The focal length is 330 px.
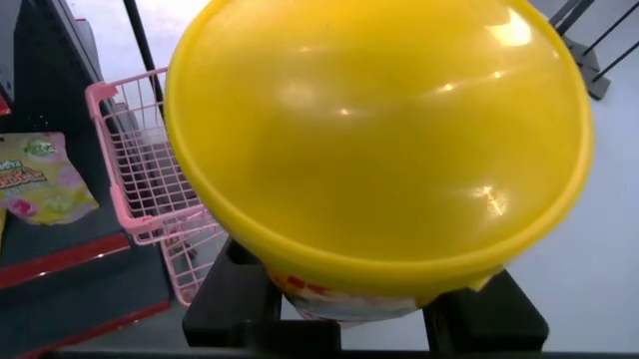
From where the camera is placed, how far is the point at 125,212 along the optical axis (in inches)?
19.10

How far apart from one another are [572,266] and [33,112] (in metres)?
1.762

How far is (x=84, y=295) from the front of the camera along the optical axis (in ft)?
3.154

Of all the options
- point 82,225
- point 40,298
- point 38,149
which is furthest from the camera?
point 40,298

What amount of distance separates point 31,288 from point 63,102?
1.944 ft

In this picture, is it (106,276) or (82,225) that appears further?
(106,276)

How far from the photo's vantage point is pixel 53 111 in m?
0.710

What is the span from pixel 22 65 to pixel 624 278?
6.434 feet

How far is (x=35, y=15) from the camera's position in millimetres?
535

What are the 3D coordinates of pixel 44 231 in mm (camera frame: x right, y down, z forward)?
(-540, 101, 653)

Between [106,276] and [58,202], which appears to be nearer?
[58,202]

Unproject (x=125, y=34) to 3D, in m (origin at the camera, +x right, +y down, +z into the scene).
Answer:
(-0.912, -0.697, 1.559)

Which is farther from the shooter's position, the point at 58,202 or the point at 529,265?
the point at 529,265

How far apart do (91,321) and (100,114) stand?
0.685 metres

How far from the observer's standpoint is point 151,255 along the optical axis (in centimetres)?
104.5

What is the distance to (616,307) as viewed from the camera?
4.038 ft

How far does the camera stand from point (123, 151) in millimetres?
656

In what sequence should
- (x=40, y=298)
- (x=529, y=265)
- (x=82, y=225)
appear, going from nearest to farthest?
(x=82, y=225) < (x=40, y=298) < (x=529, y=265)

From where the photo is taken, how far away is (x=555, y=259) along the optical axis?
1.282m

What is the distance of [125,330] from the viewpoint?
1.013m

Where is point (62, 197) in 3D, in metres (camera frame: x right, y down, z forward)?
(-0.481, 0.032, 0.621)

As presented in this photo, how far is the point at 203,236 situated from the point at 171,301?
9.81 inches

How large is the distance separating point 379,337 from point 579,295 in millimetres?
786
